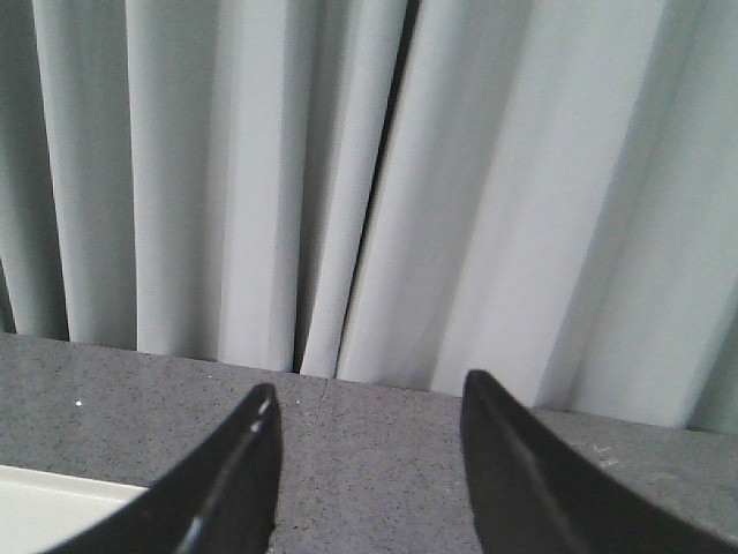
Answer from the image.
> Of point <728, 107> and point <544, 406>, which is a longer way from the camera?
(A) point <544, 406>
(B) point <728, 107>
(A)
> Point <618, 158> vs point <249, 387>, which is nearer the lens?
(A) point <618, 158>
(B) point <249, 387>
(A)
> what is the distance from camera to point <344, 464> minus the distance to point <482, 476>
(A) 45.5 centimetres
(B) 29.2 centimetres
(A)
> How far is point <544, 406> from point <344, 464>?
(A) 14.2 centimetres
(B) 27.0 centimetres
(B)
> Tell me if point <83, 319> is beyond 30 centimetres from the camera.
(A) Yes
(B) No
(A)
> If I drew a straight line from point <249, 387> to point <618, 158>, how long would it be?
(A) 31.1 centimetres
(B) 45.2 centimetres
(B)
